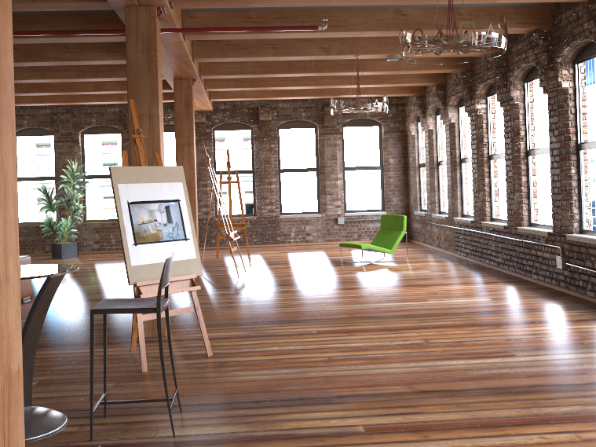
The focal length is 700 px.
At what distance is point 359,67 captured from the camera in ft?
35.8

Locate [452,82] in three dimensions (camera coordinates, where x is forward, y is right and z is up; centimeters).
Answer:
(1206, 271, 246)

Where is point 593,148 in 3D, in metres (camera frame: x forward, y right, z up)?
(7.75, 3.29, 0.83)

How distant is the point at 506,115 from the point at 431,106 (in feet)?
12.8

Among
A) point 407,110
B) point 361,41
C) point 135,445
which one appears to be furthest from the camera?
point 407,110

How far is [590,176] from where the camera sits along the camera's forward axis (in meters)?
7.86

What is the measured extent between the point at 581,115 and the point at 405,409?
5180 mm

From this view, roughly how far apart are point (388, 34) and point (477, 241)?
4.48 m

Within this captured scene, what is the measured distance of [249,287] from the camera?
9.47m

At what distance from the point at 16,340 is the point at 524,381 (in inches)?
139

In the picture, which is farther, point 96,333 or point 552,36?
point 552,36

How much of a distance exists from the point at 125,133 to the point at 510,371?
39.7 ft

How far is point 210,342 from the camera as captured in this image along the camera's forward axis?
6.25m

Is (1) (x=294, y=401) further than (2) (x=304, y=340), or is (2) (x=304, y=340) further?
(2) (x=304, y=340)

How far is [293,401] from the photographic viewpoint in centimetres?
448

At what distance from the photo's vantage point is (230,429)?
4.01 meters

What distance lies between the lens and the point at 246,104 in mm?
15561

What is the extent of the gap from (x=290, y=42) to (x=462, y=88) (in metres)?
3.28

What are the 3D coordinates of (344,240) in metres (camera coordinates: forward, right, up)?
(15.94, 1.06, -0.39)

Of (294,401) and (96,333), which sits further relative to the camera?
(96,333)

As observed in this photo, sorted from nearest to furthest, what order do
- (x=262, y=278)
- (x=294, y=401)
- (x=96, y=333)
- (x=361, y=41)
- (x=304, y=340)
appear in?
(x=294, y=401), (x=304, y=340), (x=96, y=333), (x=361, y=41), (x=262, y=278)

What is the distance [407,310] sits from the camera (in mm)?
7444

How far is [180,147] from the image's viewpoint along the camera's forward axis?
10.8 meters
